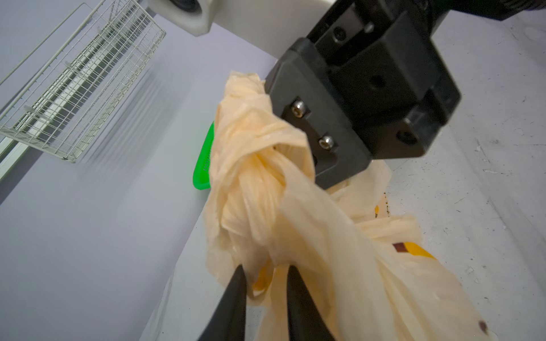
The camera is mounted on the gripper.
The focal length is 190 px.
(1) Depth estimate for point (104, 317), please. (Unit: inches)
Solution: Around 17.9in
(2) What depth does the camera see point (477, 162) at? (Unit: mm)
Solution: Around 247mm
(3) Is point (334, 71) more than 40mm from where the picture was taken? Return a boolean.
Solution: True
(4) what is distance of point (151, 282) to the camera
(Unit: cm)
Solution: Around 51.8cm
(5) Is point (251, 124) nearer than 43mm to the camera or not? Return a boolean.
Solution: False
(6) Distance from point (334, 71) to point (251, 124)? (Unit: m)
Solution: Around 0.046m
